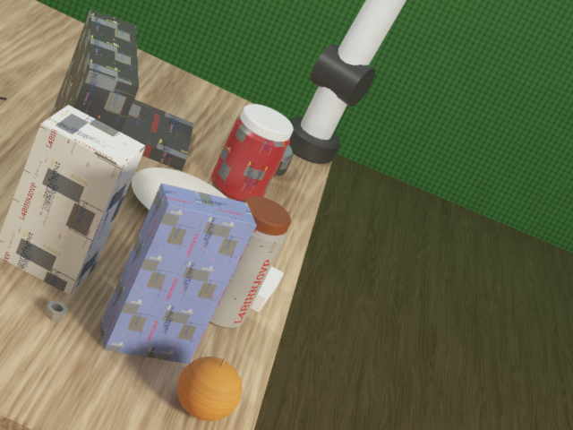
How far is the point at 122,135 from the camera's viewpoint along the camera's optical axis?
1.214 m

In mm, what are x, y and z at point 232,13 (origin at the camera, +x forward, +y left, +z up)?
(3988, 184, 681)

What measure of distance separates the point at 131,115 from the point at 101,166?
18.00 inches

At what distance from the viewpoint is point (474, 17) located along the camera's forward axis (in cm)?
395.9

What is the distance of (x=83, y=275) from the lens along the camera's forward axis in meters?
1.250

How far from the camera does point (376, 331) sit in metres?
3.268

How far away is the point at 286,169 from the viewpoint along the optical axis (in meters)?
1.685

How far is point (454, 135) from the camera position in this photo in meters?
4.159

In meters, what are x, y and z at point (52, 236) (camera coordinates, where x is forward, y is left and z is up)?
(1.209, 0.240, -0.022)

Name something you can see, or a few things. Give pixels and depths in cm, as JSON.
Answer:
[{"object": "jar", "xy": [252, 152], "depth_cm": 153.1}, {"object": "nut", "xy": [55, 311], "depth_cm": 118.1}]

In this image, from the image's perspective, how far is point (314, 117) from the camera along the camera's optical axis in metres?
1.763

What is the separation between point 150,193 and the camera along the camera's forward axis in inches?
58.13

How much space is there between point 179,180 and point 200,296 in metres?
0.382

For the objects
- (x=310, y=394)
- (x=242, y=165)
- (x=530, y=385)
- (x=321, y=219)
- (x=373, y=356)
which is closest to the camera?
(x=242, y=165)

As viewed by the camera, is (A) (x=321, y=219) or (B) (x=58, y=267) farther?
(A) (x=321, y=219)

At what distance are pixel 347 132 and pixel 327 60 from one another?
2.448m

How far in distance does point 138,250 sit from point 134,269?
1.9 cm

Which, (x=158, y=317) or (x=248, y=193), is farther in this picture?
(x=248, y=193)
